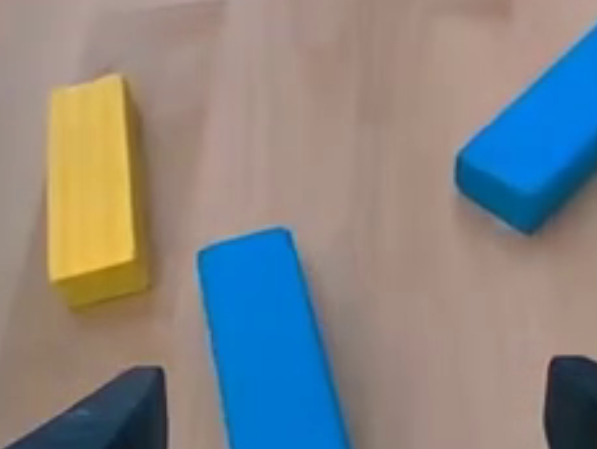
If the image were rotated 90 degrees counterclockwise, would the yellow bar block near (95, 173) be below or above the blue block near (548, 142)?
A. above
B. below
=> B
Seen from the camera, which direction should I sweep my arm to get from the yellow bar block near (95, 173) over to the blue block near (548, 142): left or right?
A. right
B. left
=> A
